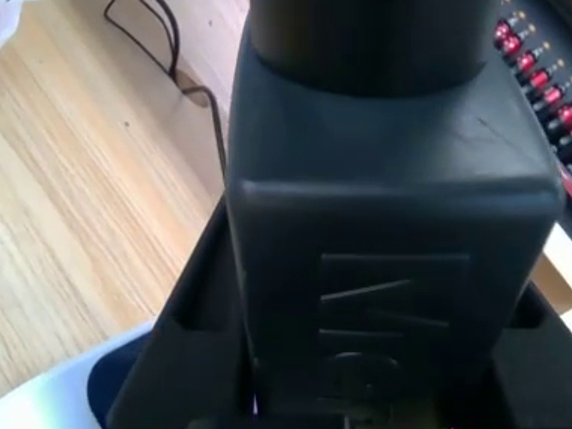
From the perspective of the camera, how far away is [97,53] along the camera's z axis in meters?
0.366

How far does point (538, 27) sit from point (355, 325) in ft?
6.246

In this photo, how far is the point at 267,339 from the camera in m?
0.068

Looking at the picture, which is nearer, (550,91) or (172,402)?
(172,402)

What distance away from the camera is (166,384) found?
71mm

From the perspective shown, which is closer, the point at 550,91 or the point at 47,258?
the point at 47,258

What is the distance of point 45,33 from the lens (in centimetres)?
32.7

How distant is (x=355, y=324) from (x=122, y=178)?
0.830 feet

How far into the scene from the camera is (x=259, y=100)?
60 mm

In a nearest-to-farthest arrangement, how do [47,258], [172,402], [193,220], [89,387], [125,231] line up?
[172,402] → [89,387] → [47,258] → [125,231] → [193,220]

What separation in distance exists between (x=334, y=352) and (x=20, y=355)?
0.494 ft

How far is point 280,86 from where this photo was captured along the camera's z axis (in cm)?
6.1

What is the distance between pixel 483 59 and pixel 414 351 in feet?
0.134

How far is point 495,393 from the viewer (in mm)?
71

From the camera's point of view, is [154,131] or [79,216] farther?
[154,131]

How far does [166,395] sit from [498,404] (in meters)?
0.047

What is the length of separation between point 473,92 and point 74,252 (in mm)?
209

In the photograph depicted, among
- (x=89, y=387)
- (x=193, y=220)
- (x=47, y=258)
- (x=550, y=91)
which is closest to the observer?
(x=89, y=387)

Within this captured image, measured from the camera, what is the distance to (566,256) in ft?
1.051

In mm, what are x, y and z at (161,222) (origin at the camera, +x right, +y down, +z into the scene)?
(-73, 5, 296)

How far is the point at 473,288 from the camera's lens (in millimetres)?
60

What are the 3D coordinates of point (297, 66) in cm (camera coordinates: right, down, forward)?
(0.1, -1.8, 5.9)

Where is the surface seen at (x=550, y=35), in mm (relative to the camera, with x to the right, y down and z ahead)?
(910, -617, 1632)
